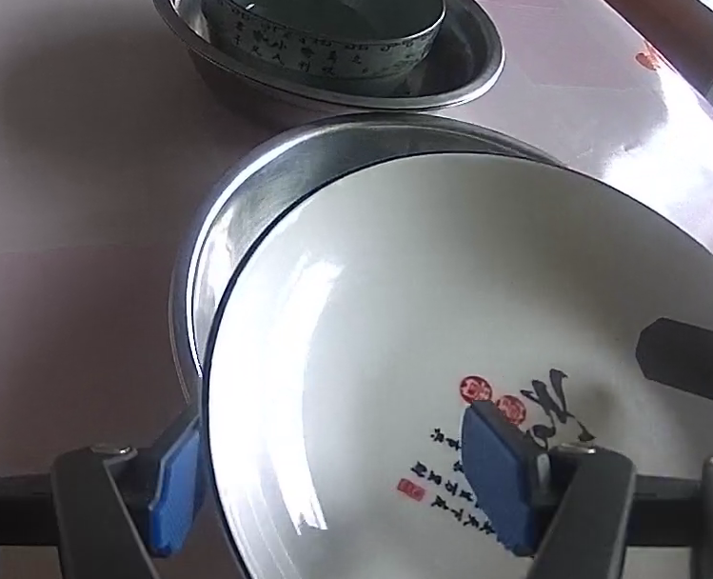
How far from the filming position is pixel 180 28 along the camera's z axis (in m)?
0.273

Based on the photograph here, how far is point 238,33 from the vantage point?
0.278 meters

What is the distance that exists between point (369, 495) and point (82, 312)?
0.409 feet

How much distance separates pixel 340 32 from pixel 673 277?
21.6cm

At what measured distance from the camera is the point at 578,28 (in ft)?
1.589

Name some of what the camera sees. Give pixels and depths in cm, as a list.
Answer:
- steel basin [470, 58]: 32.5 cm
- green bowl [323, 1]: 34.9 cm
- steel pan [242, 210]: 23.5 cm
- white plate [461, 325]: 19.8 cm

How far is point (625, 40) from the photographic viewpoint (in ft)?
1.627

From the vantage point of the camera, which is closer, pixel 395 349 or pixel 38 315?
pixel 395 349

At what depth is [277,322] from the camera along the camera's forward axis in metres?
0.171

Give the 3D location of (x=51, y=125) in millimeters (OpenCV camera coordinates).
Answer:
(-131, -70, 281)

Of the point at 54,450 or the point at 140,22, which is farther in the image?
the point at 140,22

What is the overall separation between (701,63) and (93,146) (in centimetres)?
93.4

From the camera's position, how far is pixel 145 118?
299mm

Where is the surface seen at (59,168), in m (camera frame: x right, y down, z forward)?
(-0.120, -0.048, 0.268)

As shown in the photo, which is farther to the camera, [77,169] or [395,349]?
[77,169]

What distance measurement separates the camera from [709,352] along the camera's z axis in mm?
174

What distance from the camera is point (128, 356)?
0.741 ft

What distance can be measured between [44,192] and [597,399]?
0.698 ft
